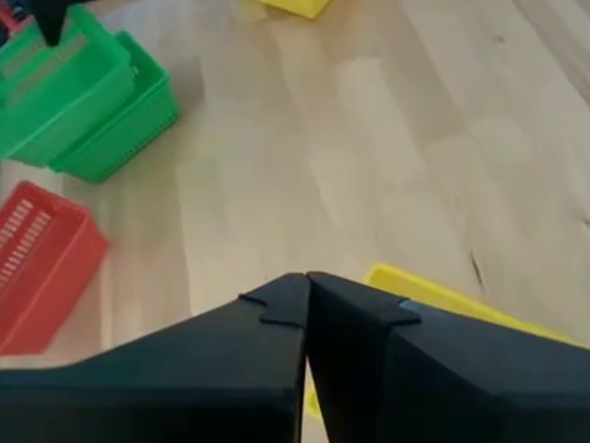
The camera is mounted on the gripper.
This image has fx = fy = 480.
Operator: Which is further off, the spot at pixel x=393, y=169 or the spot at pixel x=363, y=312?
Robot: the spot at pixel x=393, y=169
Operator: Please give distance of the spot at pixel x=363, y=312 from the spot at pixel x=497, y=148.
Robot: 38.9 centimeters
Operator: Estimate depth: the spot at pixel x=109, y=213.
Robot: 50.6 centimeters
